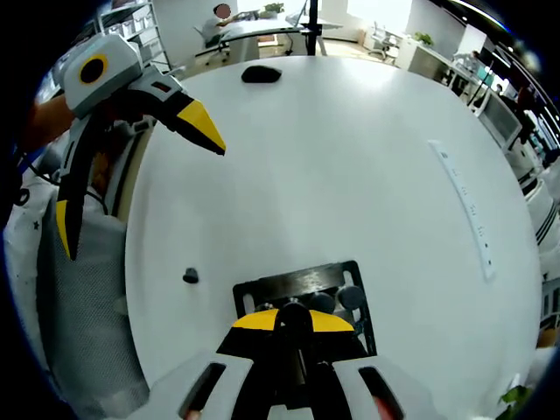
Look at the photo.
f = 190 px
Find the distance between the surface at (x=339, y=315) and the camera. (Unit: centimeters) 13.8 centimeters
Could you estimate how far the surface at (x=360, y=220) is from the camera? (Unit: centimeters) 21.6 centimeters
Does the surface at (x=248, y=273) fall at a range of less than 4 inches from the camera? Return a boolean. false
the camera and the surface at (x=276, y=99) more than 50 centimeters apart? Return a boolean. false
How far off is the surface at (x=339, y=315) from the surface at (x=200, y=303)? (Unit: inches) 5.9 inches
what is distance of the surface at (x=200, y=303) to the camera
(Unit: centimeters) 18.2 centimeters
